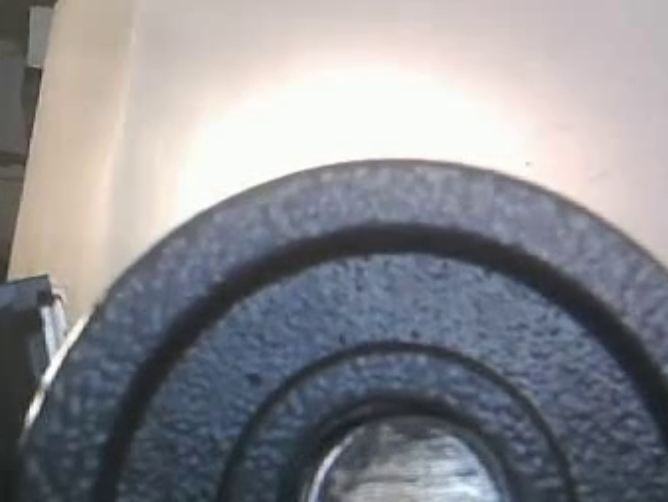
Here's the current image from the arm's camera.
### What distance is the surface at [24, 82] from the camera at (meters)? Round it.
2.40 m

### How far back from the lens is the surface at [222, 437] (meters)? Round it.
0.10 m

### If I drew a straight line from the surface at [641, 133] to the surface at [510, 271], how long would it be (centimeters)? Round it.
17 cm

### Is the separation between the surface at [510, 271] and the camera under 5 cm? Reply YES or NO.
NO

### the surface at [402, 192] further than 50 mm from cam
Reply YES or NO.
YES

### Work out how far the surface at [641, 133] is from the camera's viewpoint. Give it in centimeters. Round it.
25 cm

